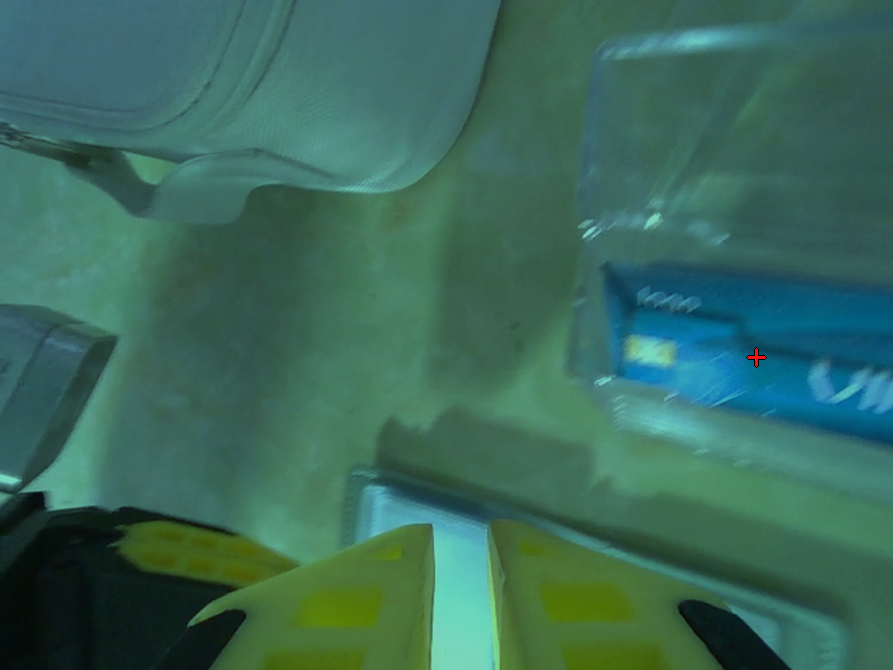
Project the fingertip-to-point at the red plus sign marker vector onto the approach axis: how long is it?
Approx. 32 mm.
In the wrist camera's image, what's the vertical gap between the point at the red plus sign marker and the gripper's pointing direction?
Jog 21 mm up.
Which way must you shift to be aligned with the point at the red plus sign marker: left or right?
Confirmed: right.
